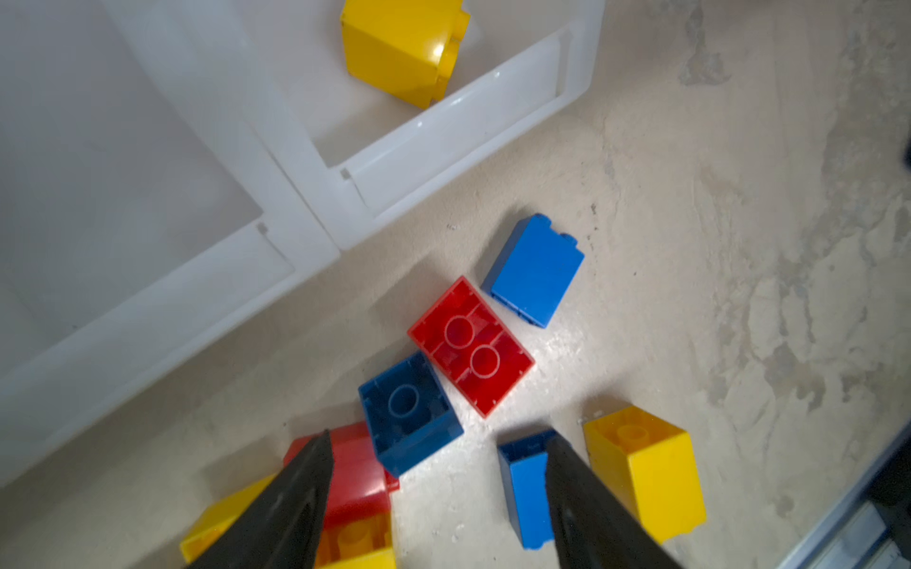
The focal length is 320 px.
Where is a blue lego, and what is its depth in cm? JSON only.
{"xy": [413, 421], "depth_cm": 13.1}
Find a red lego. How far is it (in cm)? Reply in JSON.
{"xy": [460, 333], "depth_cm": 13.6}
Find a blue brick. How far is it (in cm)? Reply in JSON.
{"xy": [523, 455], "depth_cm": 15.3}
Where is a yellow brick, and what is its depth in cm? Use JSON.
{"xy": [640, 451], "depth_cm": 13.7}
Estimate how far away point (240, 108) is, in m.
0.072
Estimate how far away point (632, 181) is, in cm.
17.2
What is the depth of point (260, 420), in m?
0.141
